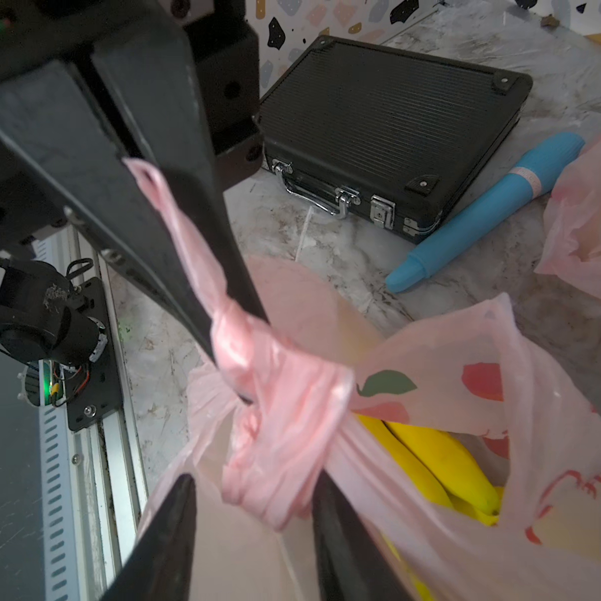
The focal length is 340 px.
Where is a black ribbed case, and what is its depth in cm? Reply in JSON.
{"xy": [384, 126], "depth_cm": 39.5}
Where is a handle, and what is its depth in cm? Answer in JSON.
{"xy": [284, 170], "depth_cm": 45.1}
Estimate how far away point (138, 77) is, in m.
0.077
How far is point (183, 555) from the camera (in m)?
0.077
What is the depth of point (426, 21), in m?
0.549
